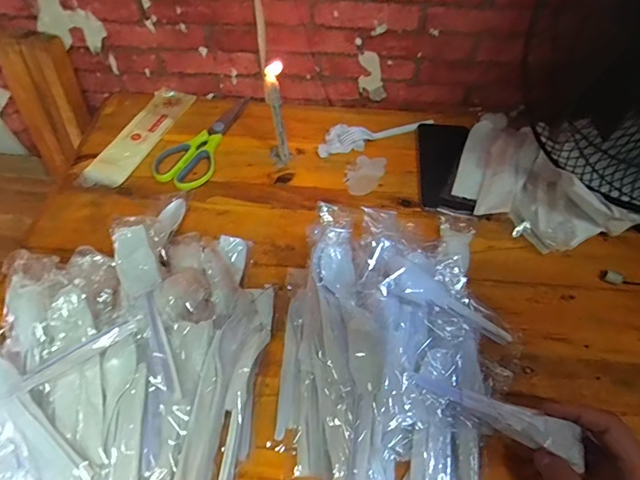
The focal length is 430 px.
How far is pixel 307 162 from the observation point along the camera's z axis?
23.15 inches

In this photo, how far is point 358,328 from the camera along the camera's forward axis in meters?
0.368

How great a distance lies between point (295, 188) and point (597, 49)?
13.89 inches

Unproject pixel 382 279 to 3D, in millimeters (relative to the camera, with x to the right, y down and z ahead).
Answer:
(57, 36, 392)

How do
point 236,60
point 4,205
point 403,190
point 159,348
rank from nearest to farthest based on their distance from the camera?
point 159,348 < point 403,190 < point 236,60 < point 4,205

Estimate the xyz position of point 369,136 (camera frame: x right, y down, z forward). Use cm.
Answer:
(7.0, -14.8, 61.2)

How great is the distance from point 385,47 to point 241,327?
42.5 cm

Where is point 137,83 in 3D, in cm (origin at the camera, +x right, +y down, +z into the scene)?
(-28.0, -24.0, 65.6)

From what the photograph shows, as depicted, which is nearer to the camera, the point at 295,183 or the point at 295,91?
the point at 295,183

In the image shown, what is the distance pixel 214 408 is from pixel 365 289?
16.9cm

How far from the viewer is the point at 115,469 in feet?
1.094

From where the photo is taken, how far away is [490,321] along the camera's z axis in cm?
42.2

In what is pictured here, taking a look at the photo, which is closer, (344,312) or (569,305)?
(344,312)

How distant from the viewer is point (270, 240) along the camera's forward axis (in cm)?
50.6

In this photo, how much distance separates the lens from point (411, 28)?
0.563 meters

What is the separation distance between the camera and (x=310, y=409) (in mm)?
382

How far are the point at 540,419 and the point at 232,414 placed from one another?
257mm

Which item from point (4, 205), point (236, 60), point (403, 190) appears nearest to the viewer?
point (403, 190)

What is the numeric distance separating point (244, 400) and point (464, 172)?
383 millimetres

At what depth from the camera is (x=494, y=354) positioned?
435 mm

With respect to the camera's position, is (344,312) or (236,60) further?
(236,60)

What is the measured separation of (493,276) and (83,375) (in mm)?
420

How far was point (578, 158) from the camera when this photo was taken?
43.0cm
